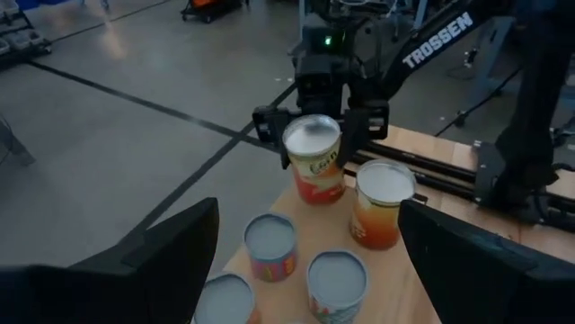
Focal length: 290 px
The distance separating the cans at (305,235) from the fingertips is 29.7 cm.
